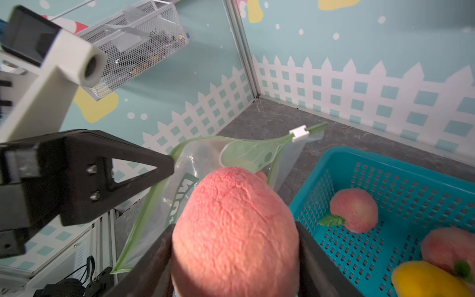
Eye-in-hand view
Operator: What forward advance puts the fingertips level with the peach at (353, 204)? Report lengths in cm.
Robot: 15.0 centimetres.
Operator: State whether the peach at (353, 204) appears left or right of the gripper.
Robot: Right.
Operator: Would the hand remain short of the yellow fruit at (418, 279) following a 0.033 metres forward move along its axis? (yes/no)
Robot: Yes.
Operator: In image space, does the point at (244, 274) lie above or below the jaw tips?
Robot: Below.
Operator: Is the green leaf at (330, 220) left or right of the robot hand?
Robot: Right.
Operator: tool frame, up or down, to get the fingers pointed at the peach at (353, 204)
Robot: Down.
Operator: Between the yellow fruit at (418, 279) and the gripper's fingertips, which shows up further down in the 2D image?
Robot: The yellow fruit at (418, 279).
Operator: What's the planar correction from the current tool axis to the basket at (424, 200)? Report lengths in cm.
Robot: Right 29.3 centimetres / down 10.0 centimetres.
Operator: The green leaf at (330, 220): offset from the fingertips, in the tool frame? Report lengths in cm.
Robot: Right 18.4 centimetres / down 17.7 centimetres / forward 16.4 centimetres.
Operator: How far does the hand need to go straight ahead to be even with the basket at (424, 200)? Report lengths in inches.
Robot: 5.2 inches.
